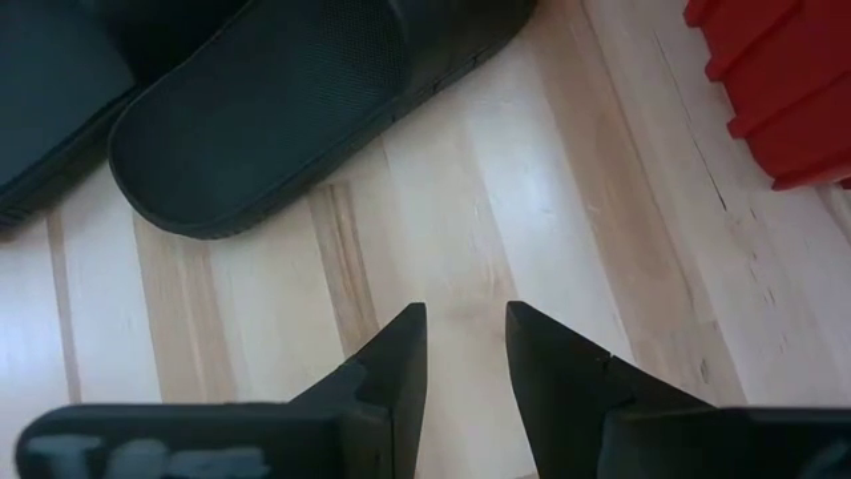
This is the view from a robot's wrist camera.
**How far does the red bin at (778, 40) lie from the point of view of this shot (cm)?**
18.2 cm

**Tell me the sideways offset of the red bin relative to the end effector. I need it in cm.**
right by 13.9 cm

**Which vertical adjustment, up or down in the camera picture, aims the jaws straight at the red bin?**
up

